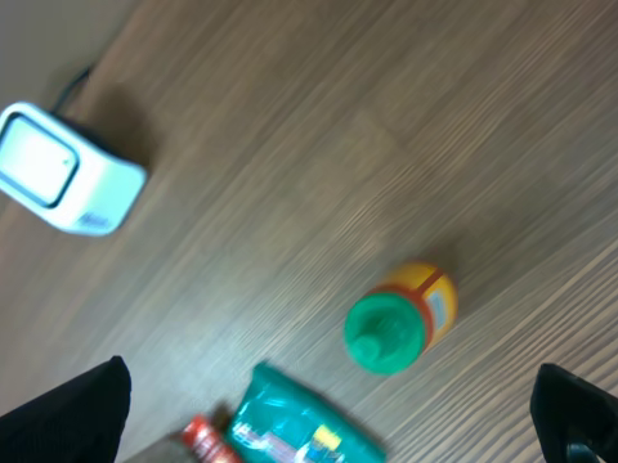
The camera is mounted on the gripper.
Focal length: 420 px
**Question:** Where does the green lid at <384, 322> sit laterally compared with the fingertips in cm? A rough figure will do. Spell it out.
**Answer:** right by three centimetres

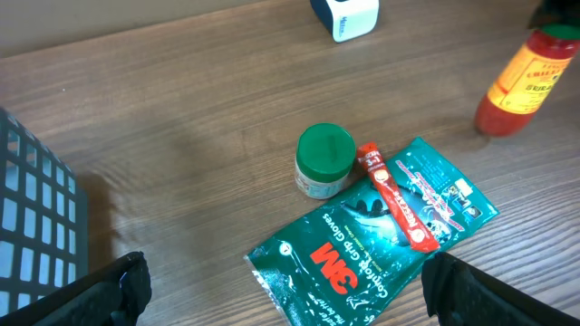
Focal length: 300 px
**Question:** Where does the green pouch at <335, 265> sit laterally compared with the fingertips in cm? A rough figure will do. Spell it out.
**Answer:** right by five centimetres

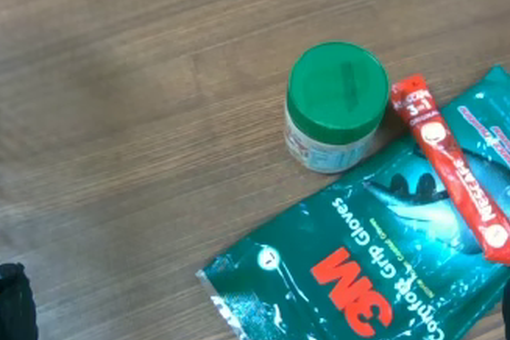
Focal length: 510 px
**Question:** Where does the green pouch at <357, 284> sit laterally compared with the fingertips in cm? A rough figure will do. Spell it out.
**Answer:** right by five centimetres

